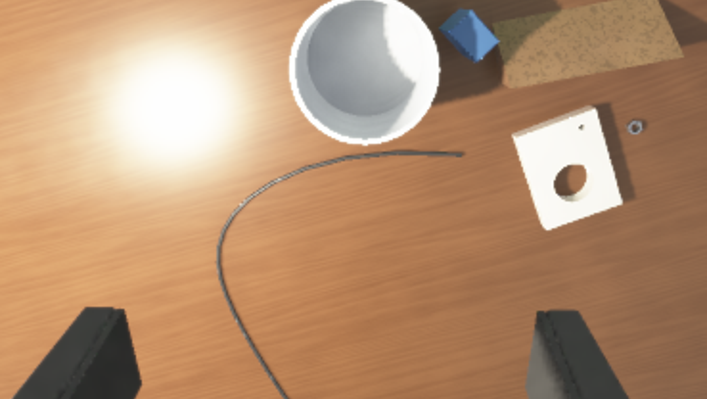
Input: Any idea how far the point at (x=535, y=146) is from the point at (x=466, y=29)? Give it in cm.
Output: 11.3
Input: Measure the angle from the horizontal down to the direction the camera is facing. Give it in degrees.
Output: 71
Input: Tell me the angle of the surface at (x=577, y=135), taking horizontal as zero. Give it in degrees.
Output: 3
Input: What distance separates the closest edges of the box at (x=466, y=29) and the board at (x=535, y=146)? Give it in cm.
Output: 7.1
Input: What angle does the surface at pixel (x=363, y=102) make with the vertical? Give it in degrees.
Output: 90
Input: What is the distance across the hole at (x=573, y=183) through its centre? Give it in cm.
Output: 3.0
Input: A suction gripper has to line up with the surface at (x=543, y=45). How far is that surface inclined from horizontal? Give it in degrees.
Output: 41
